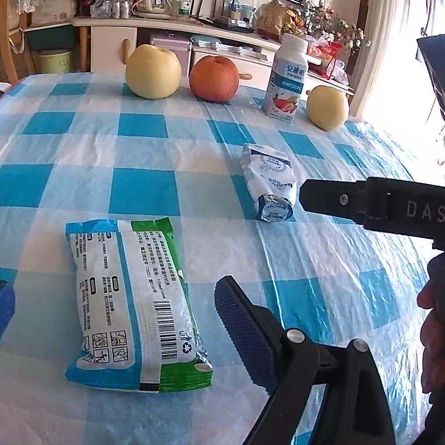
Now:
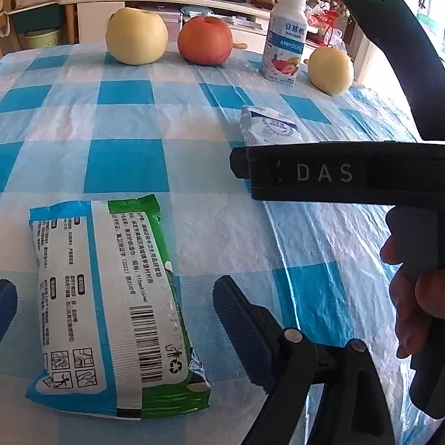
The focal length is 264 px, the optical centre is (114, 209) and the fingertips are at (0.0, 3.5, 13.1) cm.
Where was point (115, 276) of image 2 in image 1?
[141, 278]
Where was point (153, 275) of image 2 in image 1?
[169, 279]
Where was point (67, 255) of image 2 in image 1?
[102, 262]
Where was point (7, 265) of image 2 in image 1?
[45, 268]
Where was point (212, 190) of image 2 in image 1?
[214, 216]
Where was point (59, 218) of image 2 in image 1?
[93, 232]
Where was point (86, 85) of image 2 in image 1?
[106, 115]
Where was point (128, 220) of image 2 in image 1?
[149, 237]
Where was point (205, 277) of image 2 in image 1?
[207, 285]
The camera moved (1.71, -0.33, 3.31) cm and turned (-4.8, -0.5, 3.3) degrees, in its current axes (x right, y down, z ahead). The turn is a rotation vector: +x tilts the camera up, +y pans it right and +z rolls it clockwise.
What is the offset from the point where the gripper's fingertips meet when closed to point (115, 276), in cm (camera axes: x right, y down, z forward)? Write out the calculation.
In image 1: (141, 278)
Lens distortion: small
Without the rotation = (141, 278) rotated by (4.8, 0.5, -3.3) degrees = (146, 253)
Disparity in x = 146 - 115 = 31 px
Pixels from centre = 146 - 114 = 32 px
Depth = (focal length * move right - pixels from centre * move ahead) / disparity = (264 * 1.71 - 32 * 3.31) / 31 = (451.44 - 105.92) / 31 = 345.52 / 31 = 11.1 cm
Right of the camera = (x - centre x) * depth / focal length = (115 - 114) * 11.1 / 264 = 0.0 cm
Down from the camera = (y - centre y) * depth / focal length = (276 - 209) * 11.1 / 264 = 2.8 cm
From the fingertips = (right, down, depth) - fingertips = (0.0, 2.8, 11.1) - (0.0, 3.5, 13.1) = (0.0, -0.7, -2.0) cm
Between the fingers? maybe
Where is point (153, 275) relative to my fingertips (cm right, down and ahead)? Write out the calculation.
In image 1: (169, 279)
Lens distortion: small
Without the rotation = (169, 279) rotated by (4.8, 0.5, -3.3) degrees = (174, 253)
Disparity in y = 253 - 275 = -22 px
Pixels from centre = 253 - 209 = 44 px
Depth = (focal length * move down - pixels from centre * move ahead) / disparity = (264 * (-0.33) - 44 * 3.31) / (-22) = (-87.12 - 145.64) / (-22) = -232.76 / (-22) = 10.6 cm
Right of the camera = (x - centre x) * depth / focal length = (153 - 114) * 10.6 / 264 = 1.6 cm
Down from the camera = (y - centre y) * depth / focal length = (275 - 209) * 10.6 / 264 = 2.6 cm
From the fingertips = (right, down, depth) - fingertips = (1.6, 2.6, 10.6) - (0.0, 3.5, 13.1) = (1.6, -0.9, -2.5) cm
Between the fingers? maybe
